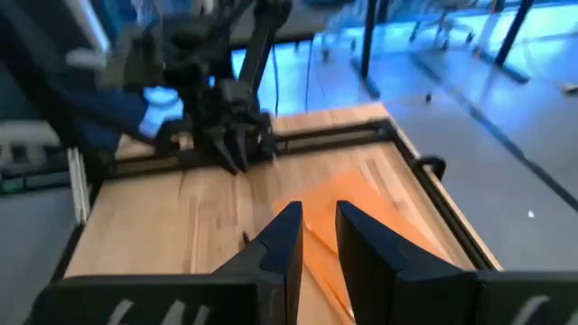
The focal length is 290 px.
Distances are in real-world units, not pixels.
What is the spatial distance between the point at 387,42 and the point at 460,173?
2069 millimetres

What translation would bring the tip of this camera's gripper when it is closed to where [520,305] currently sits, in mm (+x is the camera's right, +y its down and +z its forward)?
(17, -1, -74)

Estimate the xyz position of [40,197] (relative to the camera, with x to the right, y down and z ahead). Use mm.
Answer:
(-591, 81, 671)

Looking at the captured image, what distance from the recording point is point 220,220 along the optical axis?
598 millimetres

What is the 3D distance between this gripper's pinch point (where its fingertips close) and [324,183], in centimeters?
54.1

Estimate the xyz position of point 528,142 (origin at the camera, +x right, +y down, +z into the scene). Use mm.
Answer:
(1656, -142, 2044)

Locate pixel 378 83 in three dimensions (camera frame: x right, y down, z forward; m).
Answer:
(0.787, -0.736, 2.725)

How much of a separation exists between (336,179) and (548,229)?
5.221ft

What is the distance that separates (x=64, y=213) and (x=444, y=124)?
2349mm

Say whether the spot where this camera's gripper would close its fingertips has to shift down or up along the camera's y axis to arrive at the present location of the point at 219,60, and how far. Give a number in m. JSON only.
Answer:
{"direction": "up", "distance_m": 0.184}

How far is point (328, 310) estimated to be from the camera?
464mm

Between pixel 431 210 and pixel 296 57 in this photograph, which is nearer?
pixel 431 210

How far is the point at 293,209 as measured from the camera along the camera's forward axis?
9.5cm

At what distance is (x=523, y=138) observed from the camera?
2078mm

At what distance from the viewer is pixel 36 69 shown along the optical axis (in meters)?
0.496

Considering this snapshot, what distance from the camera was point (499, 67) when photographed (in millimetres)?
2834

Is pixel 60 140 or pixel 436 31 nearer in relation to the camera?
pixel 60 140

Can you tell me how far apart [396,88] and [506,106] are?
0.884 m

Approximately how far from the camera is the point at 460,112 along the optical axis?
234.5 cm

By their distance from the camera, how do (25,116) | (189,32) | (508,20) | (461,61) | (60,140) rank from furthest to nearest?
(508,20), (461,61), (25,116), (60,140), (189,32)

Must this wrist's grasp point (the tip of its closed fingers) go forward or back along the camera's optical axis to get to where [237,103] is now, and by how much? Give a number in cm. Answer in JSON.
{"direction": "forward", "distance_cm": 34.0}

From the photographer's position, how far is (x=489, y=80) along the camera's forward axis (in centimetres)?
266.6

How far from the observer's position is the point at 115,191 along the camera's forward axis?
667 millimetres

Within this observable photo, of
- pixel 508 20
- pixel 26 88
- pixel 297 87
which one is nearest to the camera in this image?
pixel 26 88

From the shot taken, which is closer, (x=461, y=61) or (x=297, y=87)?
(x=297, y=87)

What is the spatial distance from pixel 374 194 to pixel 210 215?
1.136ft

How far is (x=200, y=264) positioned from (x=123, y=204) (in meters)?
0.250
